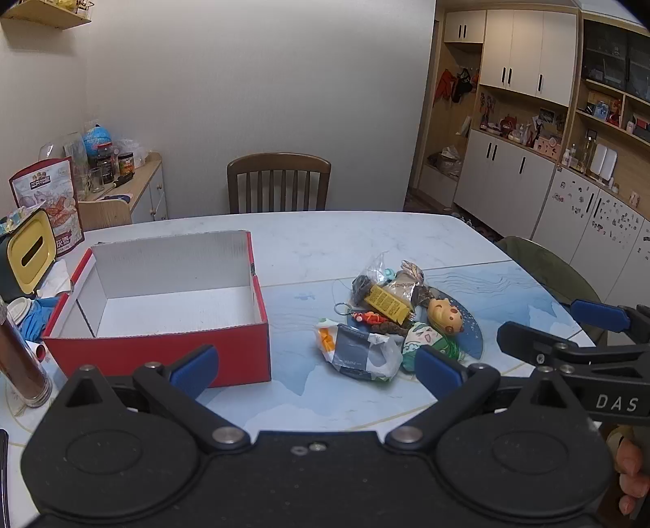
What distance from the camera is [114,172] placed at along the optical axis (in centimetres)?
88.8

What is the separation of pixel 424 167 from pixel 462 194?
0.68 metres

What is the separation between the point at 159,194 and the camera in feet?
3.56

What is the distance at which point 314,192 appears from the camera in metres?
1.36

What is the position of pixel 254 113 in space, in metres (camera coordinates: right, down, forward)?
(-0.281, -0.707, 1.153)

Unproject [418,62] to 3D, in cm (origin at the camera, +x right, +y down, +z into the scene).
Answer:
(50.1, -108.5, 118.4)

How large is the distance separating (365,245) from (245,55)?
0.99 metres

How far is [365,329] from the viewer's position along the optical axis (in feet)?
1.51

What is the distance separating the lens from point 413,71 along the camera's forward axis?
1.21 m

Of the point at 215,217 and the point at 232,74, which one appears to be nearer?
the point at 215,217

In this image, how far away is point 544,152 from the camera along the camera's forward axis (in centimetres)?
178.3

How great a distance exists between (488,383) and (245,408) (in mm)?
314

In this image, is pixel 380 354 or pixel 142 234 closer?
pixel 380 354

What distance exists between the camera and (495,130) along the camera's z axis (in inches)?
89.07

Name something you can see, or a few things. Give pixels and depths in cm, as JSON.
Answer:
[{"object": "open red box", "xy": [162, 349], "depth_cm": 28.3}]

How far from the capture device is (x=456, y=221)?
87.4 centimetres

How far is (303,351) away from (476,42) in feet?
10.17

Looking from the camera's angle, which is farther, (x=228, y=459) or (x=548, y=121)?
(x=548, y=121)
